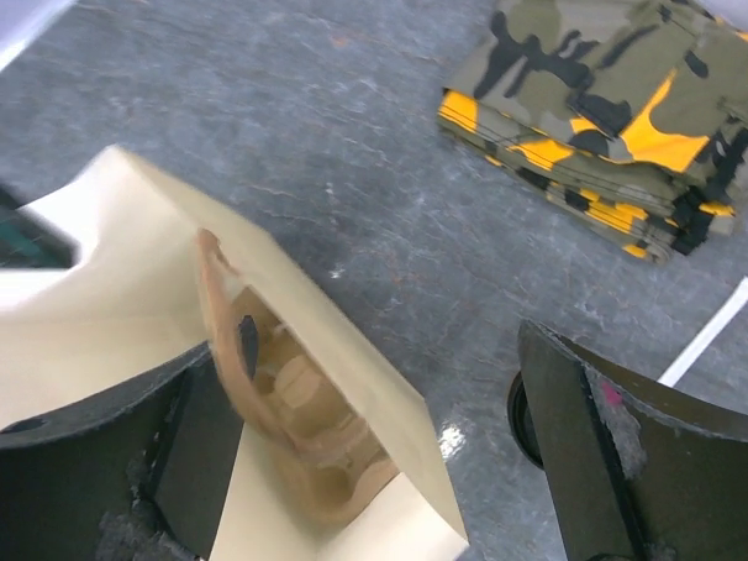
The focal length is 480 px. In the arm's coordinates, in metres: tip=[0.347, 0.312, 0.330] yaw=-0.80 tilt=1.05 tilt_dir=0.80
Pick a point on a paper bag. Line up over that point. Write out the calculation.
Paper bag: at (89, 326)
Spot straight below the gripper: (407, 348)
Gap right in the image ≈ -0.157 m
Gap up in the image ≈ 0.008 m
Image right, in the arm's axes = (cos(yaw), sin(yaw)) = (cos(-0.80), sin(-0.80)) = (0.697, -0.717)
Image up, in the arm's axes = (-sin(yaw), cos(yaw)) = (0.717, 0.697)
Move = gap right * image right + gap up * image up = -0.157 * (0.697, -0.717) + 0.008 * (0.717, 0.697) = (-0.104, 0.118) m
New position = tip + move = (0.347, 0.312) + (-0.104, 0.118) = (0.243, 0.430) m
Length of the move = sqrt((-0.104)^2 + 0.118^2) = 0.157 m
Already lined up (within 0.02 m)? 0.157 >= 0.02, so no
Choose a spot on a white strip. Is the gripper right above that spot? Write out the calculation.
White strip: at (747, 288)
Spot straight below the gripper: (407, 348)
Gap right in the image ≈ 0.314 m
Gap up in the image ≈ 0.051 m
Image right, in the arm's axes = (cos(yaw), sin(yaw)) = (cos(-0.80), sin(-0.80)) = (0.697, -0.717)
Image up, in the arm's axes = (-sin(yaw), cos(yaw)) = (0.717, 0.697)
Move = gap right * image right + gap up * image up = 0.314 * (0.697, -0.717) + 0.051 * (0.717, 0.697) = (0.255, -0.190) m
New position = tip + move = (0.347, 0.312) + (0.255, -0.190) = (0.602, 0.122) m
Length of the move = sqrt(0.255^2 + (-0.190)^2) = 0.318 m
Lined up (within 0.02 m)? 0.318 >= 0.02, so no
